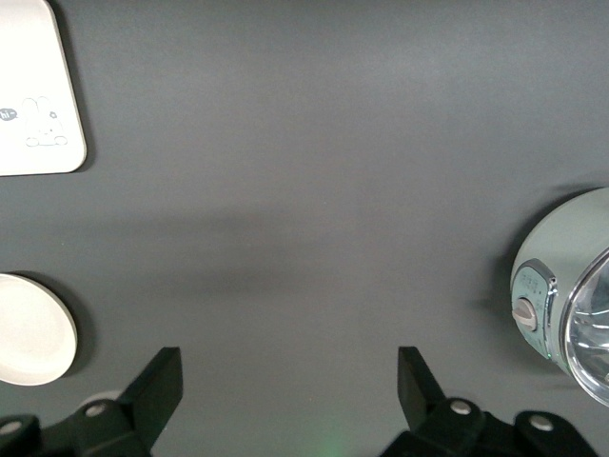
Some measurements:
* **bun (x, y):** Not in the image.
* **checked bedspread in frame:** No.
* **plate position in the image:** (29, 328)
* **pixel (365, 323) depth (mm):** 557
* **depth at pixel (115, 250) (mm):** 544
